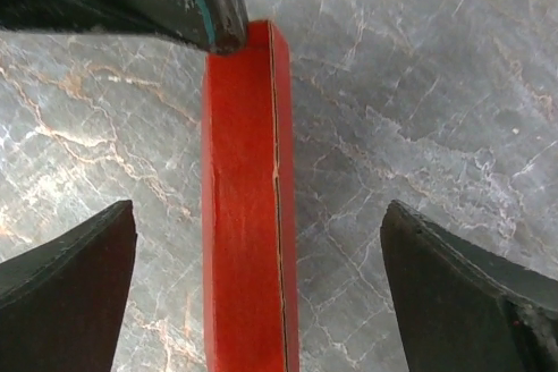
### How far would my fingertips travel in a straight line to get to the red paper box near (x=247, y=221)? Tell me briefly.
The distance from the fingertips to the red paper box near (x=247, y=221) is 1.5 centimetres.

